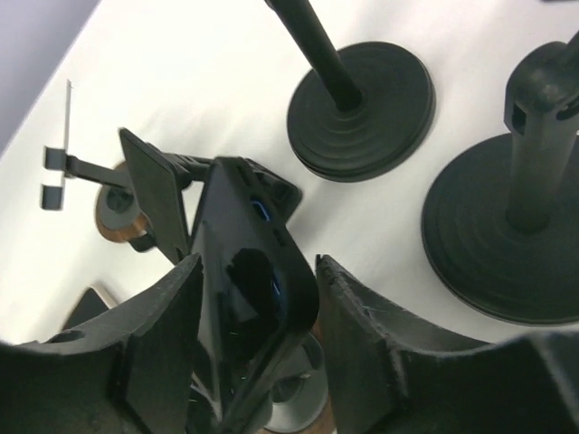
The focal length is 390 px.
Q1. Report the depth value at pixel (296, 177). A rough figure will do.
A1. Its depth is about 12 inches.

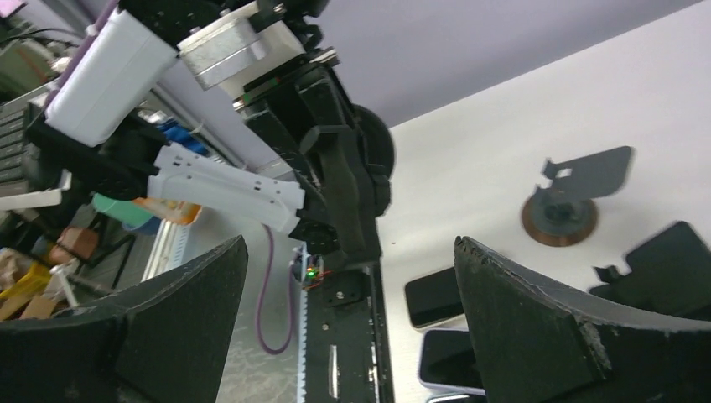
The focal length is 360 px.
Q2. Report the depth value at pixel (546, 100). A rough figure will do.
A2. Its depth is about 24 inches.

